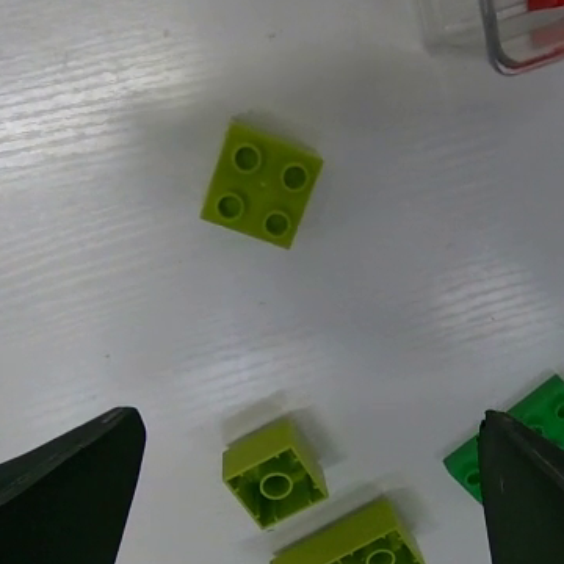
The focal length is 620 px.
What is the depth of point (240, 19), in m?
0.191
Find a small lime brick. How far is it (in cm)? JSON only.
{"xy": [265, 174], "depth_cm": 19.4}
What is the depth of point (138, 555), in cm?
28.0
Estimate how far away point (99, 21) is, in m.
0.186
